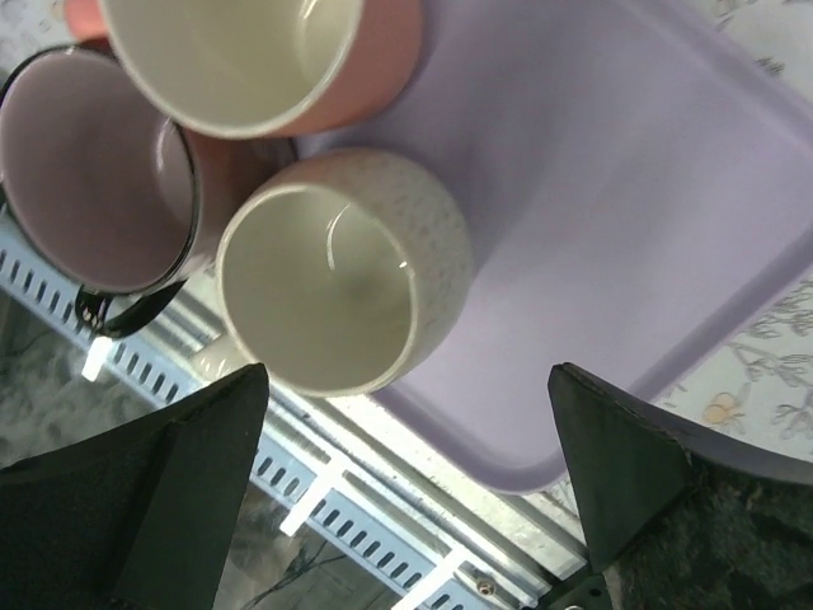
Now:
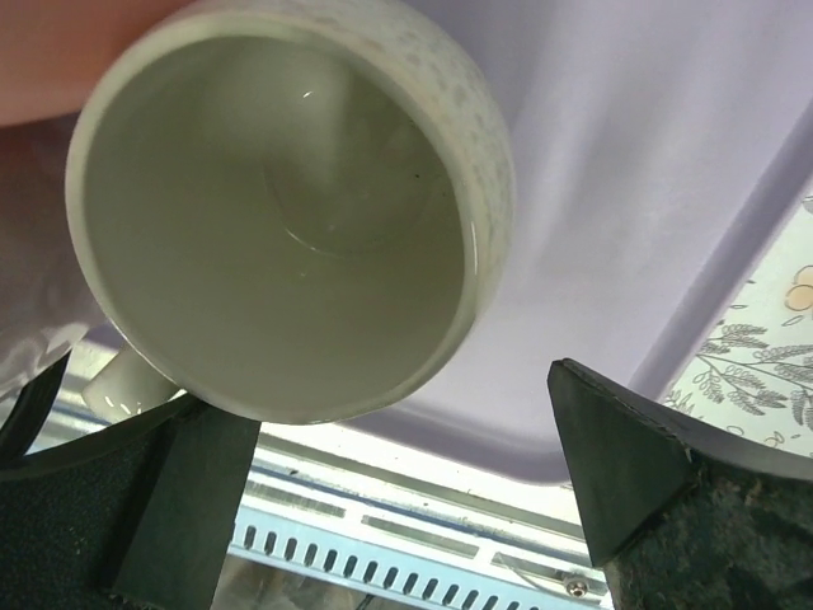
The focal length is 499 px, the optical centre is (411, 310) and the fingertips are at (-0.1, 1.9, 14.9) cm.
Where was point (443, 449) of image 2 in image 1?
[428, 435]
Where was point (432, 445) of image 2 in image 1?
[420, 429]
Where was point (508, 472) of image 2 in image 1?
[467, 470]
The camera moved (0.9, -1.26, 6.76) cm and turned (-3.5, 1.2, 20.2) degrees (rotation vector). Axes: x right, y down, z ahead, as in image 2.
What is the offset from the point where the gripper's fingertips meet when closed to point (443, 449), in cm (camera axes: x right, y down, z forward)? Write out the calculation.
In image 1: (428, 435)
Lens distortion: small
With the camera's turn undone = (428, 435) rotated by (3.5, -1.2, -20.2) degrees = (454, 392)
Disparity in y = 392 - 449 = -57 px
Pixels from centre = 392 - 310 = 82 px
Depth = (focal length · move down - pixels from centre · move ahead) / disparity = (499 · (-1.26) - 82 · 6.76) / (-57) = (-628.74 - 554.32) / (-57) = -1183.06 / (-57) = 20.8 cm
Right of the camera = (x - centre x) · depth / focal length = (443 - 411) · 20.8 / 499 = 1.3 cm
Down from the camera = (y - centre y) · depth / focal length = (449 - 310) · 20.8 / 499 = 5.8 cm
From the fingertips = (right, down, depth) - fingertips = (1.3, 5.8, 20.8) - (-0.1, 1.9, 14.9) = (1.4, 3.9, 5.9) cm
Between the fingers? no
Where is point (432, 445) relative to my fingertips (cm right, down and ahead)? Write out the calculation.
In image 1: (420, 429)
Lens distortion: small
With the camera's turn undone = (420, 429) rotated by (3.5, -1.2, -20.2) degrees = (444, 389)
Disparity in y = 389 - 445 = -56 px
Pixels from centre = 389 - 310 = 79 px
Depth = (focal length · move down - pixels from centre · move ahead) / disparity = (499 · (-1.26) - 79 · 6.76) / (-56) = (-628.74 - 534.04) / (-56) = -1162.78 / (-56) = 20.8 cm
Right of the camera = (x - centre x) · depth / focal length = (432 - 411) · 20.8 / 499 = 0.9 cm
Down from the camera = (y - centre y) · depth / focal length = (445 - 310) · 20.8 / 499 = 5.6 cm
From the fingertips = (right, down, depth) - fingertips = (0.9, 5.6, 20.8) - (-0.1, 1.9, 14.9) = (1.0, 3.7, 5.9) cm
Between the fingers? no
